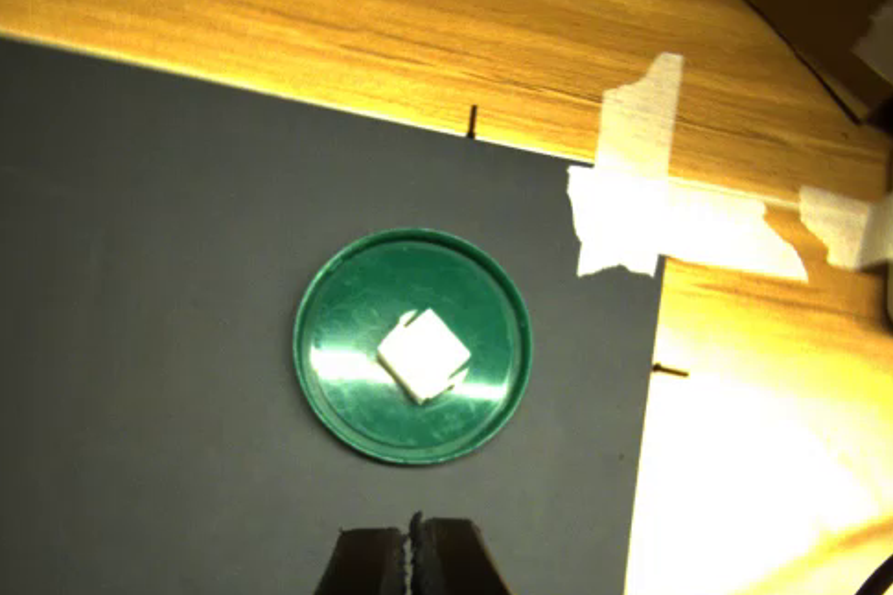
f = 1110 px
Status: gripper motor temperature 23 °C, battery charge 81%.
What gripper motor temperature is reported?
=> The gripper motor temperature is reported as 23 °C.
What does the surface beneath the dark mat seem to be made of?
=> It seems to be made of wood, or something with a wood-grain finish.
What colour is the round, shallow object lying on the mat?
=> Green
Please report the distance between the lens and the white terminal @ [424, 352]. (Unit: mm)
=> From the viewpoint of this photo, the white terminal @ [424, 352] is 313mm away.
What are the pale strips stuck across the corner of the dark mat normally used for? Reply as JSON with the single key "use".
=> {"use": "sticking or holding things in place"}
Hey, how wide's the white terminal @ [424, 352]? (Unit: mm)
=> The width across the white terminal @ [424, 352] works out to 20mm.
